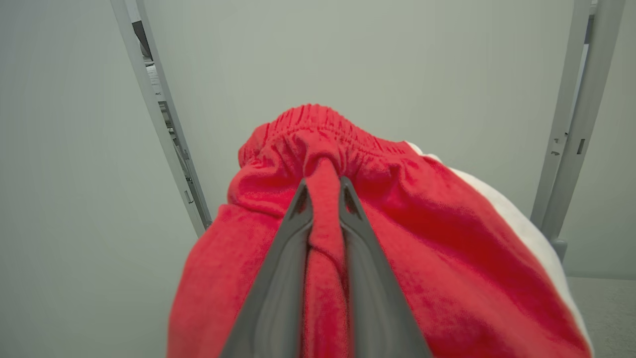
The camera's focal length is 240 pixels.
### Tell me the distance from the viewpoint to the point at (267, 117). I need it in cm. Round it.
It's roughly 66 cm from the lens.

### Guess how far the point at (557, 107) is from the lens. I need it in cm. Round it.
Estimated at 46 cm.

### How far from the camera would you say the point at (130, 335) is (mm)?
Roughly 437 mm.

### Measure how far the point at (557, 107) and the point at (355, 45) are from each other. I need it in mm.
My estimate is 427 mm.

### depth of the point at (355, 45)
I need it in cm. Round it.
I'd estimate 53 cm.

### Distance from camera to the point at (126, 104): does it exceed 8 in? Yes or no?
Yes

